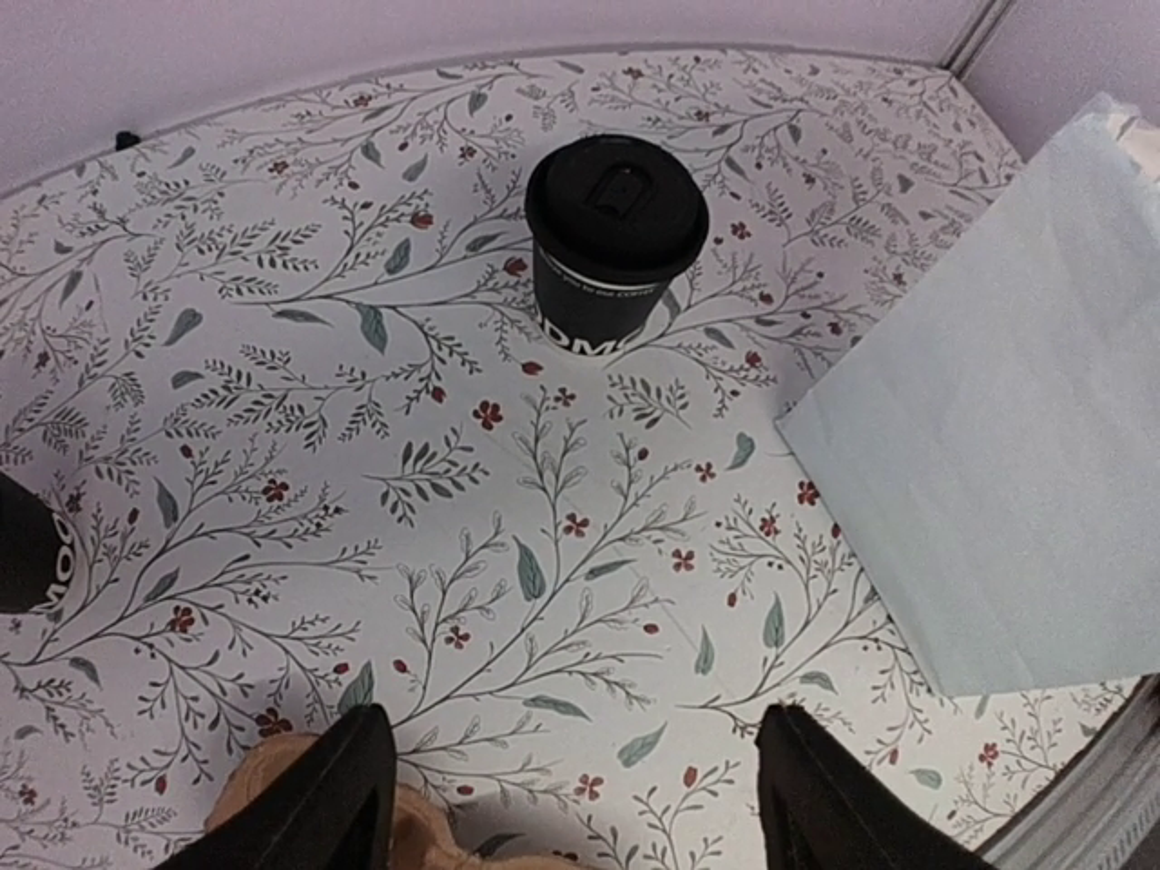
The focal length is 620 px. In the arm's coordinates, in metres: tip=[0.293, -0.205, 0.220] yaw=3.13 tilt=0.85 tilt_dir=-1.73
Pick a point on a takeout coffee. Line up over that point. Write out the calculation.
Takeout coffee: at (617, 227)
Going straight down, the gripper lands at: (506, 694)
Error right in the picture: about 0.035 m
Error up in the picture: about 0.193 m
Picture right, in the arm's axes = (cos(yaw), sin(yaw)) = (cos(3.13), sin(3.13)) = (-1.000, 0.012)
Picture up, in the arm's axes = (-sin(yaw), cos(yaw)) = (-0.012, -1.000)
Move = error right * picture right + error up * picture up = 0.035 * (-1.000, 0.012) + 0.193 * (-0.012, -1.000) = (-0.037, -0.193) m
Goal = tip + move = (0.293, -0.205) + (-0.037, -0.193) = (0.256, -0.398) m
Distance to move = sqrt((-0.037)^2 + (-0.193)^2) = 0.197 m
Lined up before moving (within 0.02 m)? 0.197 >= 0.02, so no
